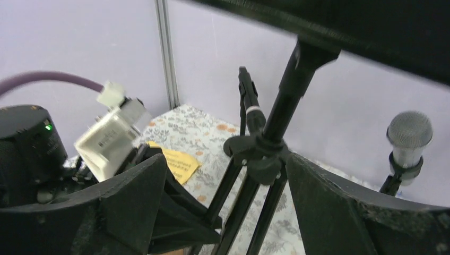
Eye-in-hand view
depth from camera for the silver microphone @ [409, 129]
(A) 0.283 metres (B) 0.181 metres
A
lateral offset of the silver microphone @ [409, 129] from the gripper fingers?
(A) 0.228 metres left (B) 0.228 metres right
B
